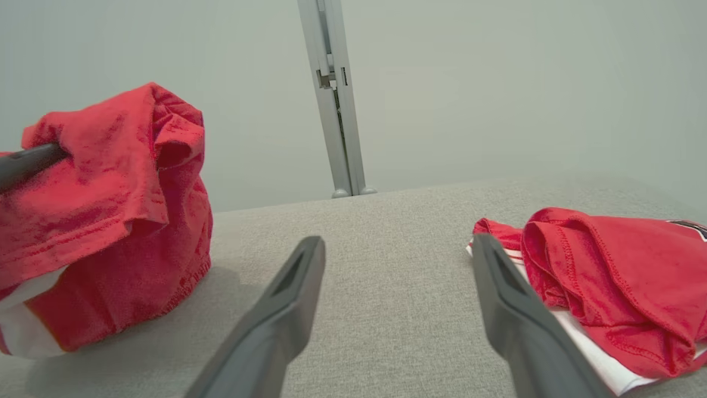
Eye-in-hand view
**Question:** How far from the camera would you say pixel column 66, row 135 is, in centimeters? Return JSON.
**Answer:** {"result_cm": 23.4}

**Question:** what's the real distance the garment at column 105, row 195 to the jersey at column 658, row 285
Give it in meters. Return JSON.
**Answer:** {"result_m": 0.359}

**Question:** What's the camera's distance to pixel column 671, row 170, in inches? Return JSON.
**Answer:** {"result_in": 30.7}

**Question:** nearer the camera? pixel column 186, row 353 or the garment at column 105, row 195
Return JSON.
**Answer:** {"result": "garment at column 105, row 195"}

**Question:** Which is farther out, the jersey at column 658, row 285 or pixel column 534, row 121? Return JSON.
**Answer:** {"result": "pixel column 534, row 121"}

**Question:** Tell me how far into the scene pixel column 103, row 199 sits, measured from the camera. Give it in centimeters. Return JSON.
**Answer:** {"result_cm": 22.2}

